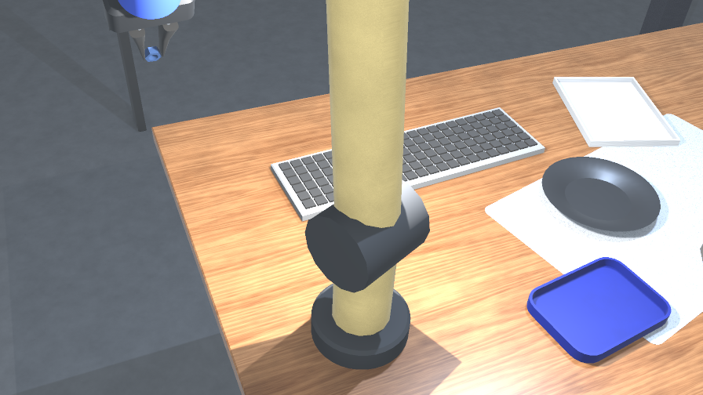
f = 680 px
* **the tray at (598, 309) depth:** 874mm
* **distance to the keyboard at (421, 160) minus distance to the point at (226, 281):** 188mm
* **the plate at (601, 193) observed depth:** 1050mm
* **closer: the point at (397, 354) or the point at (318, 80):** The point at (397, 354)
* **3D dist the keyboard at (421, 160) to the plate at (601, 193):** 282mm
* **the point at (245, 350) distance from lens:** 805mm
* **the point at (318, 274) vs the point at (185, 369) farther:** The point at (185, 369)
